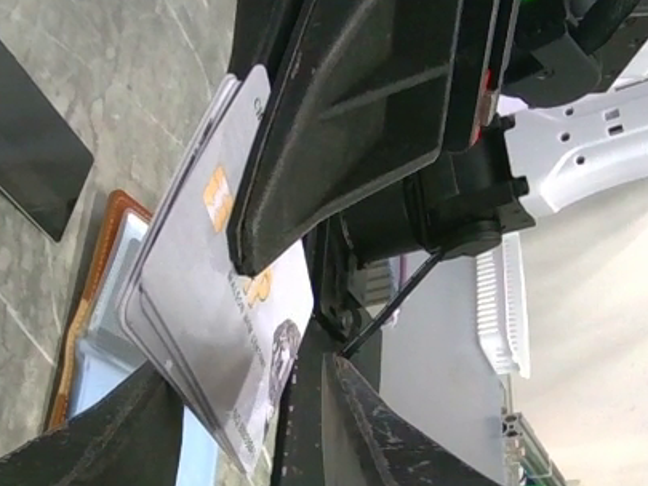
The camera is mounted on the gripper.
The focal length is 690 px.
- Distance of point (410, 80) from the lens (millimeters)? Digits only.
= 172
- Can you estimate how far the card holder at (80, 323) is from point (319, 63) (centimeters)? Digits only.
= 19.3
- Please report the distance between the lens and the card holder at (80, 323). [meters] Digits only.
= 0.288
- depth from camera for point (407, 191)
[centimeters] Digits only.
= 51.7
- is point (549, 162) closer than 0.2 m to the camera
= no
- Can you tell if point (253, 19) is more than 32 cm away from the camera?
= no
